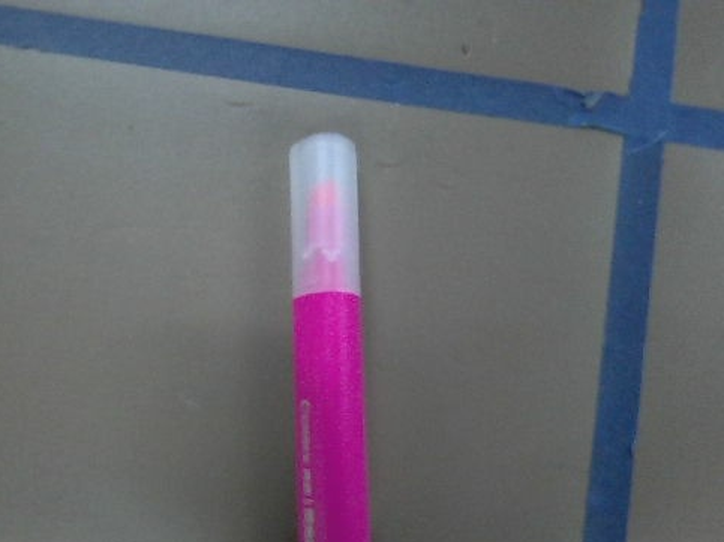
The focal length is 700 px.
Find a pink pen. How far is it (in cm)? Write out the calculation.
Pixel: (329, 330)
Endpoints: (297, 427), (363, 425)
Span in the image = sqrt((363 - 297)**2 + (427 - 425)**2) = 66 px
Physical span ~ 1.4 cm
Depth = focal length * physical span / span in the image = 700 * 1.4 / 66 = 14.8 cm
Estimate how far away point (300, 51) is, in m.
0.17
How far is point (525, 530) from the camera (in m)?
0.16
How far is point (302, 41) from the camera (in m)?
0.17
